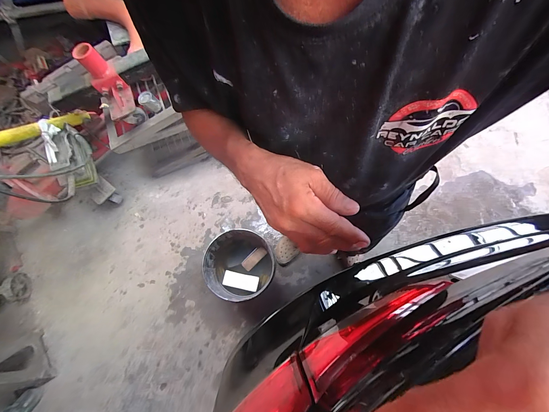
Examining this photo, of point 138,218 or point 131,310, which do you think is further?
point 138,218

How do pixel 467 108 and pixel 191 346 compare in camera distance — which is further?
pixel 191 346

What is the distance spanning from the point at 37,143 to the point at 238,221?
5.068ft

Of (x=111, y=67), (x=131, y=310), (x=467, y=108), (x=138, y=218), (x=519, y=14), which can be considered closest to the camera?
(x=519, y=14)

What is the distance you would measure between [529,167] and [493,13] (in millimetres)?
1898

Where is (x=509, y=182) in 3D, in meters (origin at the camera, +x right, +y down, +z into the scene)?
(1.364, -0.139, 1.424)

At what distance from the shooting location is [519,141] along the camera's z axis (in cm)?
150.9

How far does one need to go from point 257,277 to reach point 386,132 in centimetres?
101.3

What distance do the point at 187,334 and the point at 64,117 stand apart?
1.210 m

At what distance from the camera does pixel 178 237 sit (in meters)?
1.363

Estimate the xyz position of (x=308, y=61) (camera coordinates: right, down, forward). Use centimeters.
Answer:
(2.7, -11.4, 19.3)

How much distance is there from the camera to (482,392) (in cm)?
10.1

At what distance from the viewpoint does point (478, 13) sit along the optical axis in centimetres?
14.3

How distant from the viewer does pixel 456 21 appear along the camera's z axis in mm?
148

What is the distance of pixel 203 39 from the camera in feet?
0.744

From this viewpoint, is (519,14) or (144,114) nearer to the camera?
(519,14)

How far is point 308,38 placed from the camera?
0.578 feet

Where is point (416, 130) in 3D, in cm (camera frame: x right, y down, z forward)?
(13.0, -6.9, 22.4)

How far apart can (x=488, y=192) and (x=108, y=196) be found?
2172mm

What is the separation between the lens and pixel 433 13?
14.8 centimetres

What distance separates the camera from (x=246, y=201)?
142.2cm

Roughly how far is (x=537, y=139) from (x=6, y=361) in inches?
115.75

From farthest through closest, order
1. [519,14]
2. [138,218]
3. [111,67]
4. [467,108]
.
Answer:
[138,218]
[111,67]
[467,108]
[519,14]
